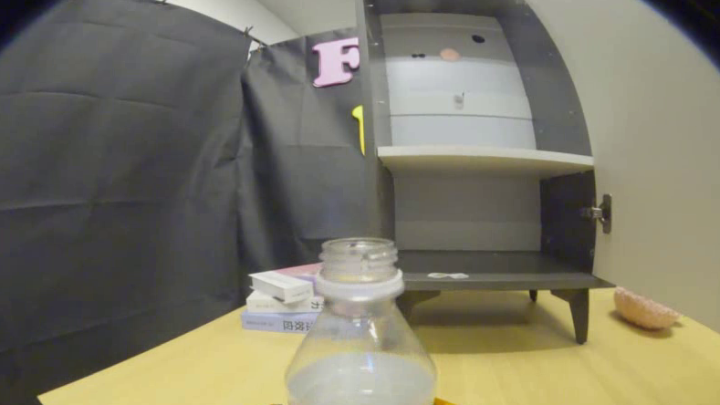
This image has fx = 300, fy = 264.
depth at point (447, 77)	71.2 centimeters
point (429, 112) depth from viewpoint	71.3 centimeters
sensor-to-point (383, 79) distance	61.2 centimeters
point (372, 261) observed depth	10.8 centimeters
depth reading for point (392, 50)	75.3 centimeters
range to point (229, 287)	98.5 centimeters
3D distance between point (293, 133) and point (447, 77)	68.2 centimeters
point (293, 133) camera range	116.4 centimeters
